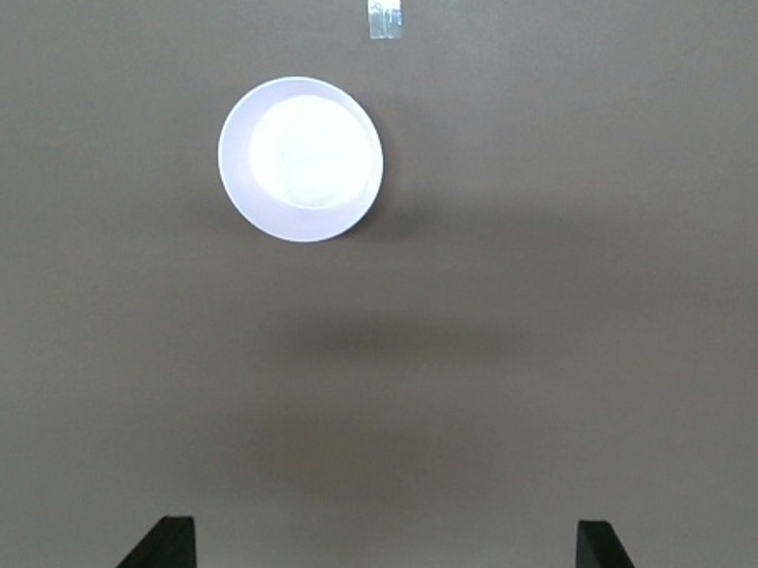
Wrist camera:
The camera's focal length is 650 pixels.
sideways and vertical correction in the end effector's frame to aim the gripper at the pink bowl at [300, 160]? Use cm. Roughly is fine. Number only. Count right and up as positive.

(-9, 13)

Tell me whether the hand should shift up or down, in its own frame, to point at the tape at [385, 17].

up

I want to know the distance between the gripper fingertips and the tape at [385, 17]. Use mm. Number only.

415

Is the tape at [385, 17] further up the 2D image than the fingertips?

yes

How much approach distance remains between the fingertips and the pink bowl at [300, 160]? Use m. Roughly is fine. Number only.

0.36

